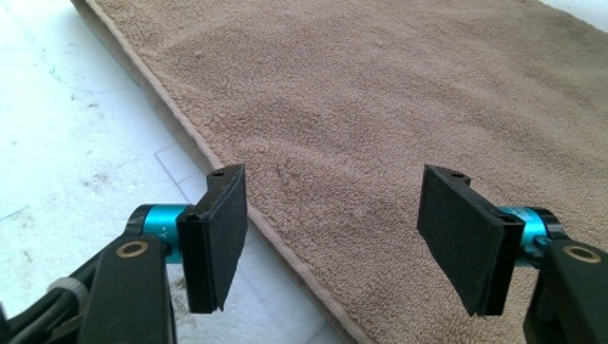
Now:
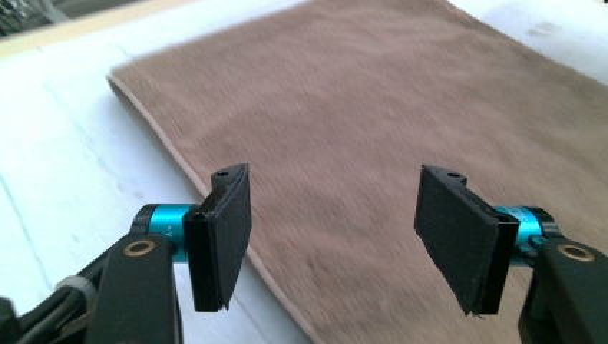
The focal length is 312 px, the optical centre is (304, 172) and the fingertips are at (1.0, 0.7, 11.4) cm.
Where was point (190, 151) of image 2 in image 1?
[152, 57]
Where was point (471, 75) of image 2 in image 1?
[466, 13]
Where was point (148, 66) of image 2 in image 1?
out of view
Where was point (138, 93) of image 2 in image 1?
[99, 1]
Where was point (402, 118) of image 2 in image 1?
[391, 48]
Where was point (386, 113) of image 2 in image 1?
[375, 42]
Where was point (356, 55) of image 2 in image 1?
out of view
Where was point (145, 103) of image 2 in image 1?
[105, 9]
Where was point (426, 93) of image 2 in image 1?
[417, 26]
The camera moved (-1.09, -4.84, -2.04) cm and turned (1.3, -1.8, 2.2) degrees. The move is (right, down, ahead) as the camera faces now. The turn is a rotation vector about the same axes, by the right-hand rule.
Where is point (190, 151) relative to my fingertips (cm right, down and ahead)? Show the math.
Match in image 1: (152, 57)
Lens distortion: small
With the camera's turn undone = (152, 57) rotated by (-1.3, 1.8, -2.2) degrees = (161, 72)
Disparity in y = 72 − 151 = -79 px
Pixels from centre = 72 − 172 = -100 px
Depth = (focal length × move down − pixels from centre × move ahead) ÷ disparity = (312 × (-4.84) − (-100) × (-2.04)) ÷ (-79) = (-1510.08 − 204) ÷ (-79) = -1714.08 ÷ (-79) = 21.7 cm
Right of the camera = (x − centre x) × depth ÷ focal length = (190 − 304) × 21.7 ÷ 312 = -7.9 cm
Down from the camera = (y − centre y) × depth ÷ focal length = (151 − 172) × 21.7 ÷ 312 = -1.5 cm
From the fingertips = (right, down, depth) − fingertips = (-7.9, -1.5, 21.7) − (1.0, 0.7, 11.4) = (-8.9, -2.2, 10.3) cm
Between the fingers? no
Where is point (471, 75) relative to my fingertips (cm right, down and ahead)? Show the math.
Match in image 1: (466, 13)
Lens distortion: small
With the camera's turn undone = (466, 13) rotated by (-1.3, 1.8, -2.2) degrees = (471, 13)
Disparity in y = 13 − 75 = -62 px
Pixels from centre = 13 − 172 = -159 px
Depth = (focal length × move down − pixels from centre × move ahead) ÷ disparity = (312 × (-4.84) − (-159) × (-2.04)) ÷ (-62) = (-1510.08 − 324.36) ÷ (-62) = -1834.44 ÷ (-62) = 29.6 cm
Right of the camera = (x − centre x) × depth ÷ focal length = (471 − 304) × 29.6 ÷ 312 = 15.8 cm
Down from the camera = (y − centre y) × depth ÷ focal length = (75 − 172) × 29.6 ÷ 312 = -9.2 cm
From the fingertips = (right, down, depth) − fingertips = (15.8, -9.2, 29.6) − (1.0, 0.7, 11.4) = (14.8, -9.9, 18.2) cm
Between the fingers? no
